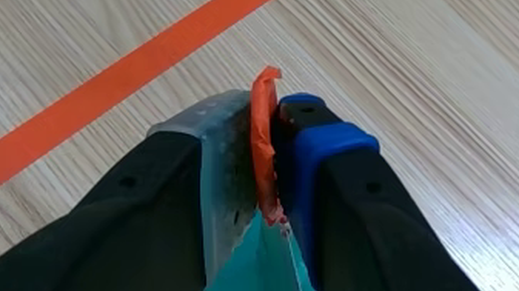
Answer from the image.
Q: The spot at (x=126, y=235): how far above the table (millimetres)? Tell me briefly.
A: Relative to the table, the height of the spot at (x=126, y=235) is 218mm.
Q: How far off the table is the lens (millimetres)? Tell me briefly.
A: The lens's height over the table is 300mm.
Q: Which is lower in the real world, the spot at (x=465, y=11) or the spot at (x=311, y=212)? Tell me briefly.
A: Of the spot at (x=465, y=11) and the spot at (x=311, y=212), the spot at (x=465, y=11) is lower.
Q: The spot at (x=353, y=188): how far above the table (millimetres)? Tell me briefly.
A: Relative to the table, the height of the spot at (x=353, y=188) is 216mm.
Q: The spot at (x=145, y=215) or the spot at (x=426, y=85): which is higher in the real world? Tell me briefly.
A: Of the spot at (x=145, y=215) and the spot at (x=426, y=85), the spot at (x=145, y=215) is higher.
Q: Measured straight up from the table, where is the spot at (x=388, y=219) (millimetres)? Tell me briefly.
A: Relative to the table, the height of the spot at (x=388, y=219) is 223mm.
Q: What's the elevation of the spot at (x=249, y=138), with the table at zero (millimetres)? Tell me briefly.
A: Relative to the table, the height of the spot at (x=249, y=138) is 185mm.
